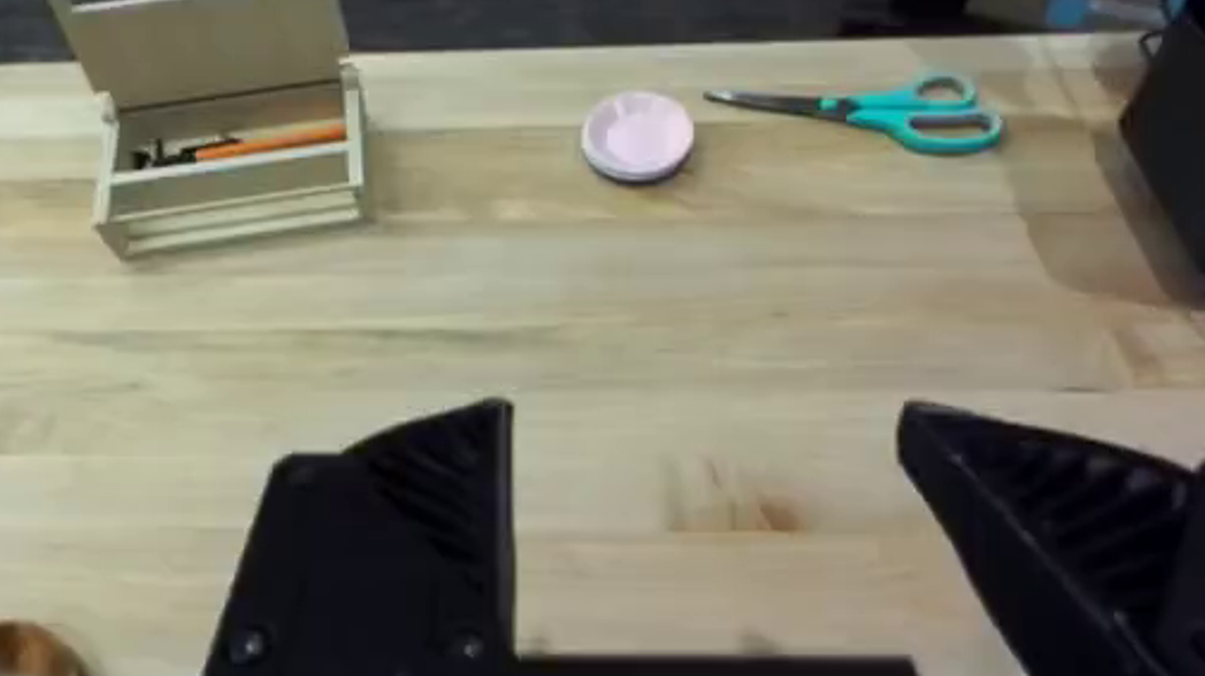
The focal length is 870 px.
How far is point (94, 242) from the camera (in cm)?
63.3
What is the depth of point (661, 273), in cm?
58.1
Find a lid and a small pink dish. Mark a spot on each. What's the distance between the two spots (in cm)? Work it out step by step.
Lid: pixel (230, 39), depth ≈ 62.0 cm
Small pink dish: pixel (634, 134), depth ≈ 64.3 cm
Difference in the image plane ≈ 29.8 cm
Depth difference = 64.3 - 62.0 = 2.3 cm
Total distance = √(difference in the image plane² + depth difference²) = √(29.8² + 2.3²) = 29.9 cm
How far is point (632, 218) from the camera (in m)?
0.606
